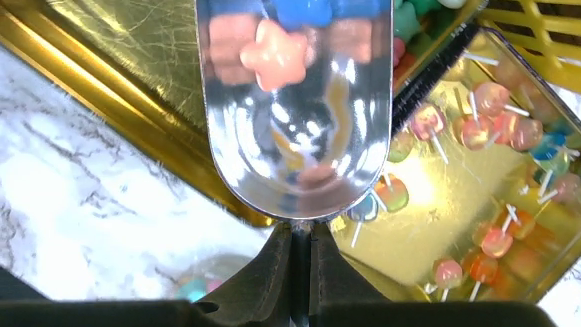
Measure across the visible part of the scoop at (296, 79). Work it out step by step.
Real span: about 6.1 cm
Edge pixels: (203, 79), (391, 79)
Span in the image = 391 - 203 = 188 px
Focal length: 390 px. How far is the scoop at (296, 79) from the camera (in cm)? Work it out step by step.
Depth = focal length * real span / span in the image = 390 * 6.1 / 188 = 12.7 cm
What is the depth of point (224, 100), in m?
0.13
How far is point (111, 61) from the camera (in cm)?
20.1
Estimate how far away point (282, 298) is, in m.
0.08
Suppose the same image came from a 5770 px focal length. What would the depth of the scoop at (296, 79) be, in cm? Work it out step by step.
Depth = focal length * real span / span in the image = 5770 * 6.1 / 188 = 187.2 cm
